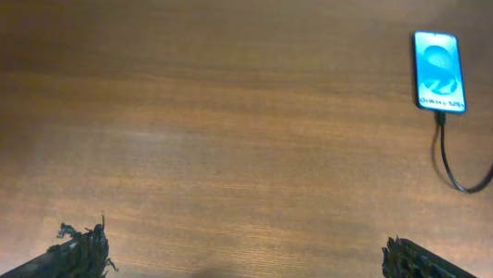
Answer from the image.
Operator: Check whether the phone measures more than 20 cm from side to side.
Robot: No.
